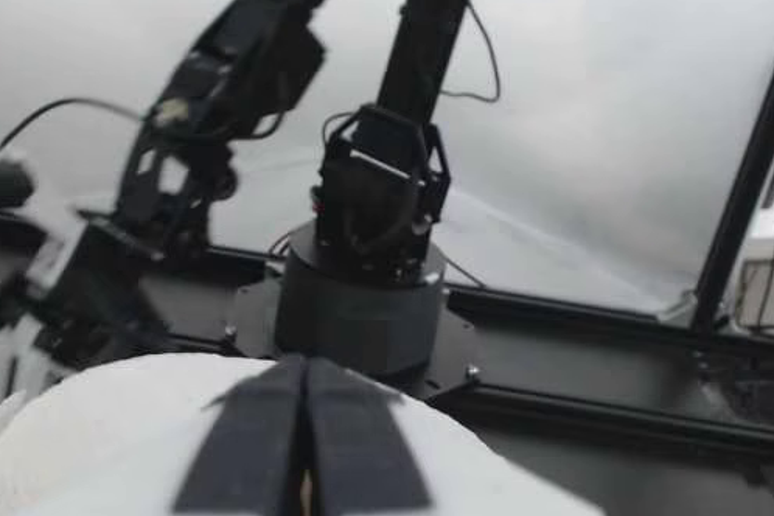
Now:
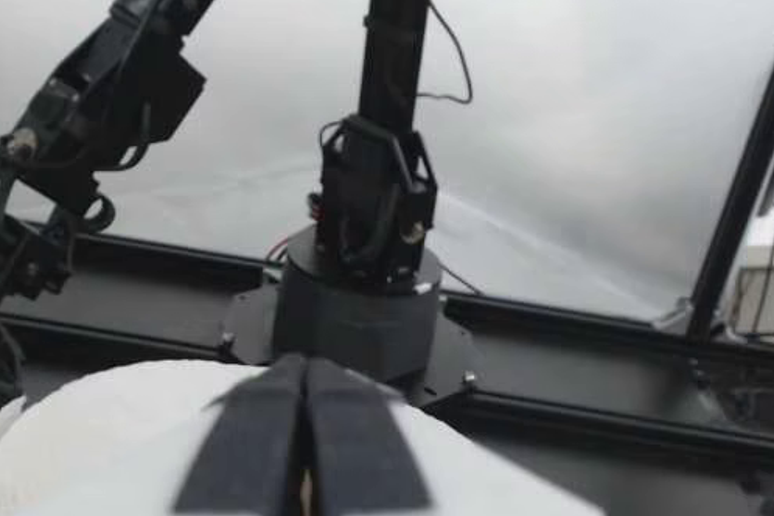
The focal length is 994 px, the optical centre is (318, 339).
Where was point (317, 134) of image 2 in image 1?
[321, 127]
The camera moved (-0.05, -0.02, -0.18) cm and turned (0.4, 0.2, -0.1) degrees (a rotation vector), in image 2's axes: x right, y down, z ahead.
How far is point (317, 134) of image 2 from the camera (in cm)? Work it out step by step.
Match in image 1: (321, 127)
Lens distortion: small
Without the rotation = (321, 127) rotated by (-0.4, -0.2, 0.1) degrees = (318, 134)
Disparity in x = 318 - 317 = 1 px, too small to triangulate
Estimated depth ≈ 75.5 cm
